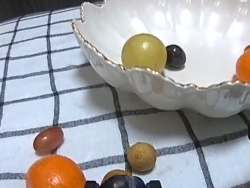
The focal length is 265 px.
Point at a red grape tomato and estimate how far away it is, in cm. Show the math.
Pixel: (48, 138)
Edge pixels: (35, 150), (61, 129)
Size in the image = √((61 - 35)² + (150 - 129)²) = 33 px
Actual size ≈ 2.9 cm
Distance = focal length × actual size / size in the image = 265 × 2.9 / 33 = 23.3 cm
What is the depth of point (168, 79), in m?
0.178
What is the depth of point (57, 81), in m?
0.298
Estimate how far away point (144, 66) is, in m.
0.253
